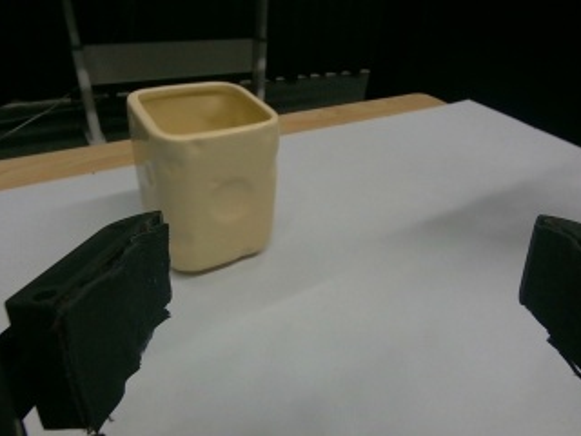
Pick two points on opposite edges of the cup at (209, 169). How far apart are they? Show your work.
True size ≈ 13.2 cm
Opposite edges: (199, 83), (221, 264)
Size in the image = √((221 − 199)² + (264 − 83)²) = 182 px
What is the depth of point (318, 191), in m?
0.396
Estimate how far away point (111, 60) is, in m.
1.494
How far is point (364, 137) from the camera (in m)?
0.510
